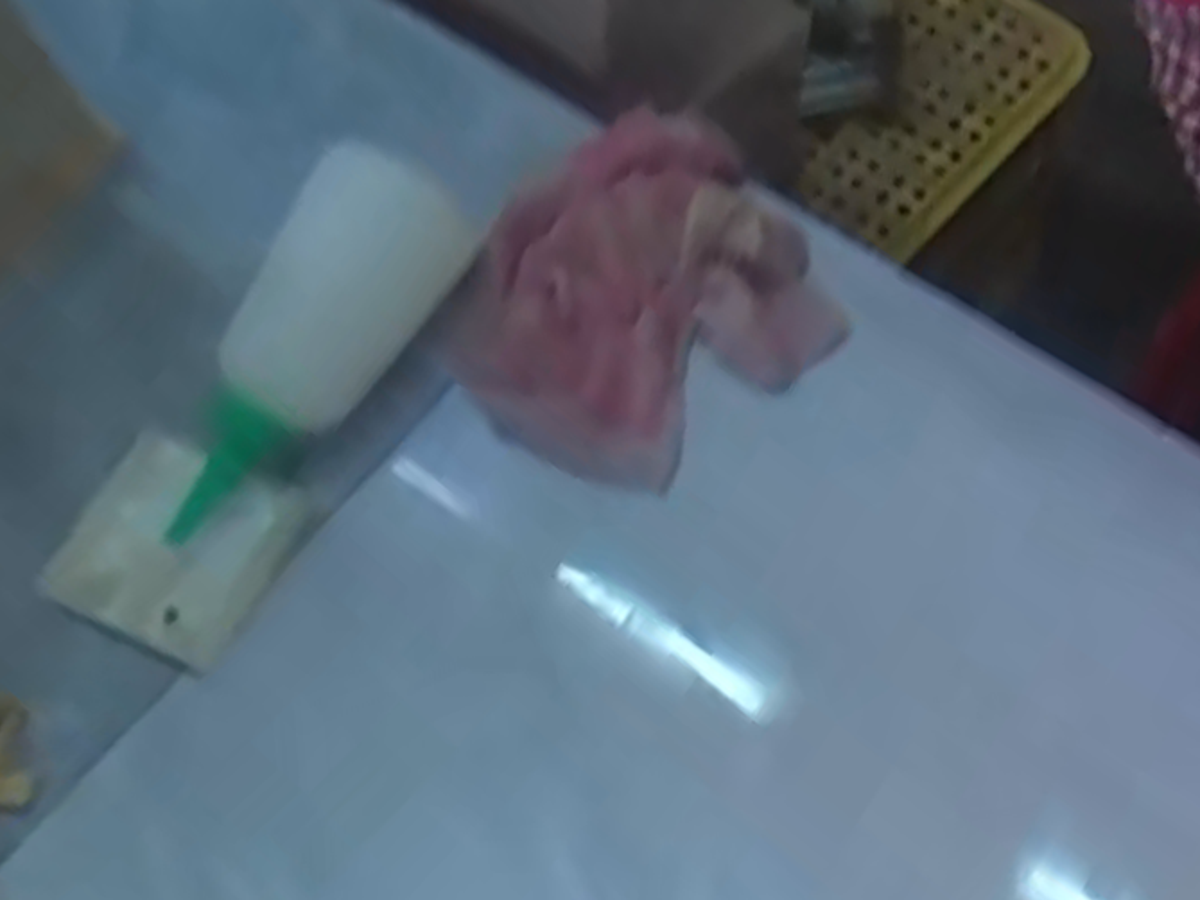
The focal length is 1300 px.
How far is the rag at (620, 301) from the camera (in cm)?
49.4
